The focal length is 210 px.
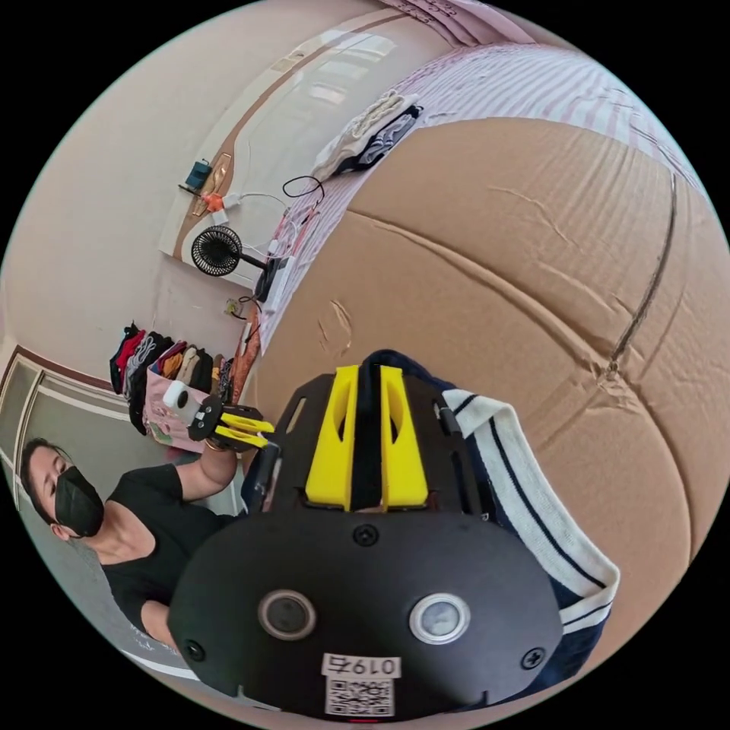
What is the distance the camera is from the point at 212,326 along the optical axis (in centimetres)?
185.4

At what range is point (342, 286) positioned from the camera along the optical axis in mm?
501

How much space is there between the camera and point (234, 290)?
67.47 inches

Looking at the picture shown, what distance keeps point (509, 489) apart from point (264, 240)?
1783 millimetres

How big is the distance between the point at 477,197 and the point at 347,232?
41.1 cm

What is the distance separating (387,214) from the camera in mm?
429

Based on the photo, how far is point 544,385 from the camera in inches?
6.65

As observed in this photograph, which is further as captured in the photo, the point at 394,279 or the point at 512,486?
the point at 394,279

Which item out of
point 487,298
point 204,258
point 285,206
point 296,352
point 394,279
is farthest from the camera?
point 285,206

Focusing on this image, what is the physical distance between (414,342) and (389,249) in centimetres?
22.5

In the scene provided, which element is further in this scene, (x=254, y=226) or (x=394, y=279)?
(x=254, y=226)

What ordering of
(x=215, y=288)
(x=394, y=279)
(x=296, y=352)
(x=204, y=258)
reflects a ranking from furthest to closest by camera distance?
(x=215, y=288) > (x=204, y=258) > (x=296, y=352) > (x=394, y=279)

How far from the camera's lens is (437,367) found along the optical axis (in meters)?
0.27

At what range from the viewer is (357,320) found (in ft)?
1.40

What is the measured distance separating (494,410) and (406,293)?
0.760ft

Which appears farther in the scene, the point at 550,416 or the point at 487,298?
the point at 487,298

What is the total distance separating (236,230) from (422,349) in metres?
1.65

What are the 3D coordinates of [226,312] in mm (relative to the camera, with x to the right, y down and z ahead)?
(-1404, -560, 1822)

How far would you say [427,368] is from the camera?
280mm

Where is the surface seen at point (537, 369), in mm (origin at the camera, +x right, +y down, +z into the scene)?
(175, 1, 176)

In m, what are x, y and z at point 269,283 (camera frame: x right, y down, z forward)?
(-0.524, -0.462, 1.030)

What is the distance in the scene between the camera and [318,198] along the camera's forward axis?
0.93 m

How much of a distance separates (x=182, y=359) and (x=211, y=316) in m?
0.52
